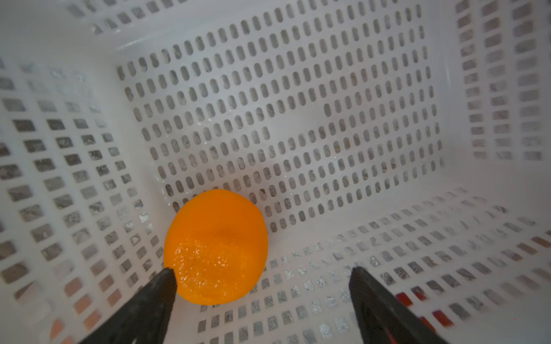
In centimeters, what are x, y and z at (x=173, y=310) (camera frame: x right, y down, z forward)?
(-7.7, 11.2, 16.3)

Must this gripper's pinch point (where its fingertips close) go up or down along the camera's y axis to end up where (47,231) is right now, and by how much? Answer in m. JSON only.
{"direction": "up", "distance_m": 0.020}

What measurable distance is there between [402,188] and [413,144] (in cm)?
4.2

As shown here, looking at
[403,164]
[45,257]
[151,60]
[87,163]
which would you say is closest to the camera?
[45,257]

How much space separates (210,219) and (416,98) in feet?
0.69

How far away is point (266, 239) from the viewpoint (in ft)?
0.50

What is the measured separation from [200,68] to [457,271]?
9.38 inches

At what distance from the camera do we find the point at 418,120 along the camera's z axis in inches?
7.22

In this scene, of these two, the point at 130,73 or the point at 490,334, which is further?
the point at 130,73

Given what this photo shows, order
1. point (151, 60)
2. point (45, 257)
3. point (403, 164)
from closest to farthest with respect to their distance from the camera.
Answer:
1. point (45, 257)
2. point (151, 60)
3. point (403, 164)

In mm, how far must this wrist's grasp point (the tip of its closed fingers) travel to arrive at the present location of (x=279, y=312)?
74

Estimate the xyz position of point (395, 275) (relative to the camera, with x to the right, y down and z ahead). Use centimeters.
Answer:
(9.9, 7.4, 14.5)

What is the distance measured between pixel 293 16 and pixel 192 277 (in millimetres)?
204

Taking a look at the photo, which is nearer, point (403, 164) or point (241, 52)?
point (241, 52)

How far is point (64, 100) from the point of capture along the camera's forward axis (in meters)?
0.12

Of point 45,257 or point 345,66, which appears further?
point 345,66

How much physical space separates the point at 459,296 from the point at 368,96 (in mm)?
152

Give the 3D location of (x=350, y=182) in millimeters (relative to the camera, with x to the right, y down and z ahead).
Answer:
(84, 12, 187)

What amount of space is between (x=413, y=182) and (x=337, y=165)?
0.260 ft

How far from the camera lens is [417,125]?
7.25 inches

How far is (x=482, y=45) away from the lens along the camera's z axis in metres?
0.15

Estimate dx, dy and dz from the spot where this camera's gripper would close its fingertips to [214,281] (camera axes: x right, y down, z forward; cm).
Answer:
(-3.5, 2.2, 3.8)

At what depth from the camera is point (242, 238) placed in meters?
0.14

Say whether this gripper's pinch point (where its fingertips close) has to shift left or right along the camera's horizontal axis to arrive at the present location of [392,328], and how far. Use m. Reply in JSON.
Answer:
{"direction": "right", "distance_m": 0.047}

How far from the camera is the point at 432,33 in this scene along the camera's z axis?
0.563 feet

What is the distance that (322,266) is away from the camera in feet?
0.55

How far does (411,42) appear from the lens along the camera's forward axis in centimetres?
17.3
